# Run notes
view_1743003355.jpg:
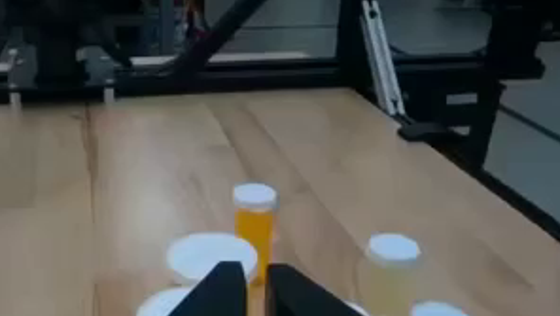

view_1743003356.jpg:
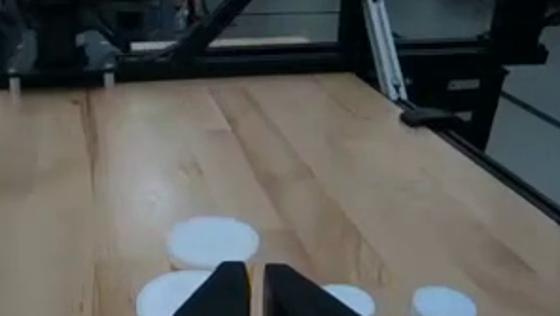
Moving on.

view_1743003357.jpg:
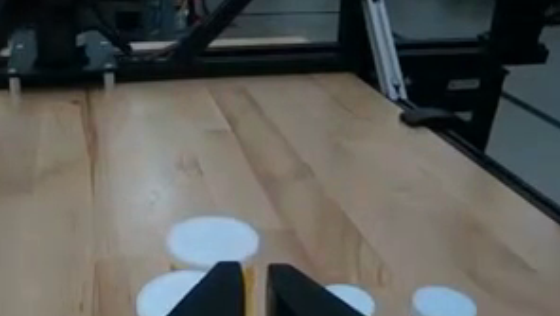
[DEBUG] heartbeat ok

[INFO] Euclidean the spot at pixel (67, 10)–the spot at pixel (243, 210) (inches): 14.5
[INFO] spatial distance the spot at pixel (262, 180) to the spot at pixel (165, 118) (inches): 6.4
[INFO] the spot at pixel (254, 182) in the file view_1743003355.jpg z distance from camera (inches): 20.6
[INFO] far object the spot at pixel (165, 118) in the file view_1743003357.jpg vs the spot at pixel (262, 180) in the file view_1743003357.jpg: spot at pixel (165, 118) in the file view_1743003357.jpg
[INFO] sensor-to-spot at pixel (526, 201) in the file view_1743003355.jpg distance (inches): 20.2
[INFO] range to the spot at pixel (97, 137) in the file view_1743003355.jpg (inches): 23.4
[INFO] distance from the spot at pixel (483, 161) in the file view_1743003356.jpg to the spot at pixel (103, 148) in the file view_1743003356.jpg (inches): 13.2
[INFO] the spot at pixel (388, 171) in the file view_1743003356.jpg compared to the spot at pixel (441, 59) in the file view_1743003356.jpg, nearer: spot at pixel (388, 171) in the file view_1743003356.jpg
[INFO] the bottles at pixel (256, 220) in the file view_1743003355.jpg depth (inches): 14.3
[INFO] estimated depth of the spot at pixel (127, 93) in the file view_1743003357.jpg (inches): 26.4
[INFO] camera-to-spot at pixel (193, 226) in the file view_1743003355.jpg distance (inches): 17.7
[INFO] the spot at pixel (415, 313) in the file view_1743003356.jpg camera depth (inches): 10.6
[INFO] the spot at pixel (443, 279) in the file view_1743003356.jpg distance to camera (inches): 15.5
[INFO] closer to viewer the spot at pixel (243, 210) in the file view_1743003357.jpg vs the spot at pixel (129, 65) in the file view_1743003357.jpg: spot at pixel (243, 210) in the file view_1743003357.jpg
